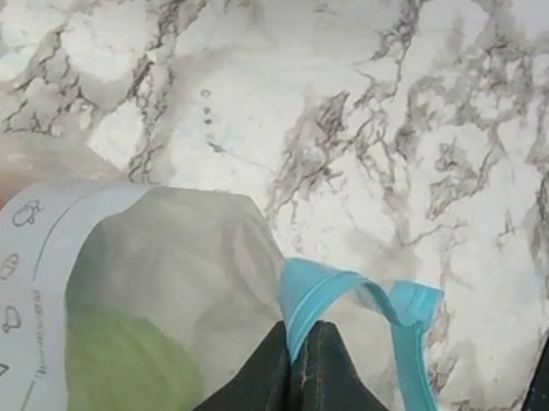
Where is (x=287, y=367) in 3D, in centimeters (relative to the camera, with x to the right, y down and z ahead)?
(0.2, 2.6, 11.6)

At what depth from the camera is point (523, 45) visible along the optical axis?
1.923 feet

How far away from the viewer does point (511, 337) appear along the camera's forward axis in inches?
17.82

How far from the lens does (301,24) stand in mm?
490

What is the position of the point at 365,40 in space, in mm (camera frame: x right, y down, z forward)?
(65, -115, 509)

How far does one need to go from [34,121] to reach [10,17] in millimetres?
63

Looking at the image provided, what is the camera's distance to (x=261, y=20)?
0.477 meters

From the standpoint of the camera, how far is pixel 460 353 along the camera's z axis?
1.412 feet

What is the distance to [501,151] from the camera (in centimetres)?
52.1

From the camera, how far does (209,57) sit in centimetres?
44.8

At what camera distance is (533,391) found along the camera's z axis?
441 millimetres

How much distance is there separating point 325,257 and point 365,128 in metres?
0.102

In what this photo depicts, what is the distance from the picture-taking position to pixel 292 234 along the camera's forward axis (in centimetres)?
41.8

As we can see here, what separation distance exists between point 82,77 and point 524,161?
319 mm

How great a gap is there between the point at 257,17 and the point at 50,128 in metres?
0.161

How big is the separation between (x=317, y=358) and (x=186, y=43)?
0.354 metres

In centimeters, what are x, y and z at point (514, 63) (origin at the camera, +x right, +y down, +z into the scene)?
(19.4, -11.4, 57.1)
